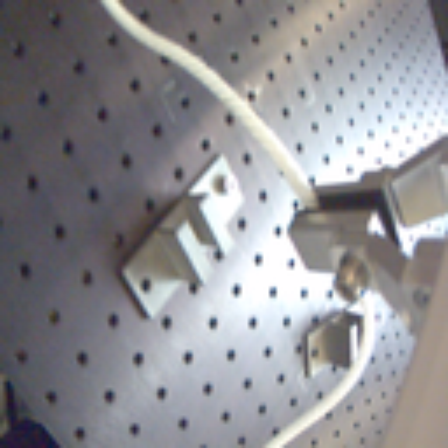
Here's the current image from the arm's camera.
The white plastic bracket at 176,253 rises 29 mm from the table.
